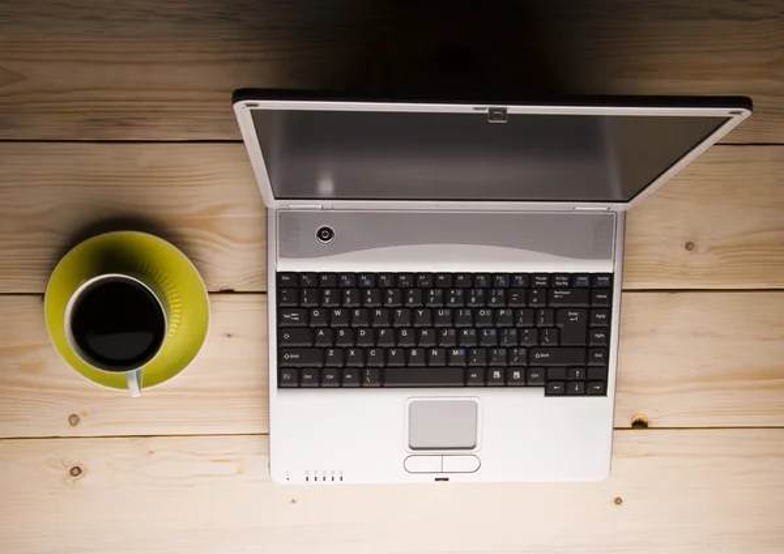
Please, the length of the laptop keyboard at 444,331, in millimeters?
roughly 270 mm
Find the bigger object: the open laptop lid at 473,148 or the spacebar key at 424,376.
the open laptop lid
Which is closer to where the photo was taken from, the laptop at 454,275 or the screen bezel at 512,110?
the screen bezel
